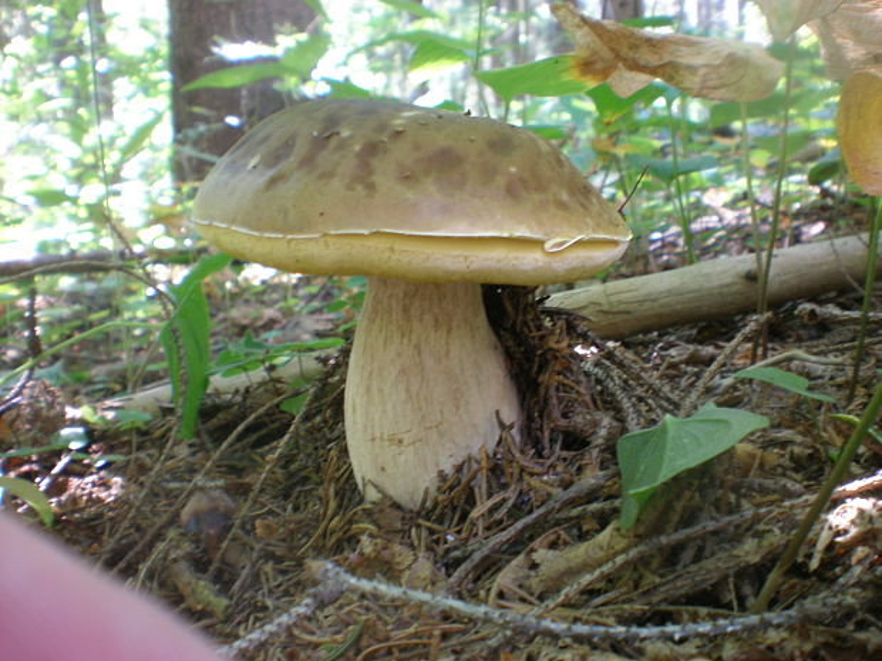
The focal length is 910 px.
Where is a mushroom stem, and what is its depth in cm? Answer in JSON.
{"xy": [421, 387], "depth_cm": 29.5}
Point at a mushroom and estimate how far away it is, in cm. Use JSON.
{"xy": [411, 262], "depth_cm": 24.8}
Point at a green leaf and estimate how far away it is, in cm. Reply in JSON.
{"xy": [191, 340], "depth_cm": 32.3}
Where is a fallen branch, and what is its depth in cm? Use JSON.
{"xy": [221, 385], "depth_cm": 40.4}
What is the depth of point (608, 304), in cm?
39.0
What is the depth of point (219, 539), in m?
0.302
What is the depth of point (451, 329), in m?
0.298
